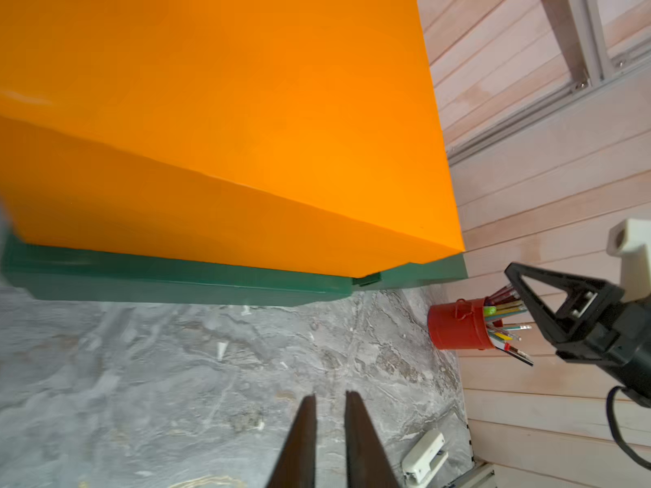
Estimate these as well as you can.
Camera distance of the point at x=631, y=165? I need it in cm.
51.8 cm

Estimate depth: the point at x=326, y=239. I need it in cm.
17.3 cm

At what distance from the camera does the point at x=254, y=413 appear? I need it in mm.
308 mm

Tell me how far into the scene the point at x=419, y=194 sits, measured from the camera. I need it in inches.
7.5 in

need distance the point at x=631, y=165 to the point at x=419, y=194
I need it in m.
0.632 m

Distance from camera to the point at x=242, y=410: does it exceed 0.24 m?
Yes

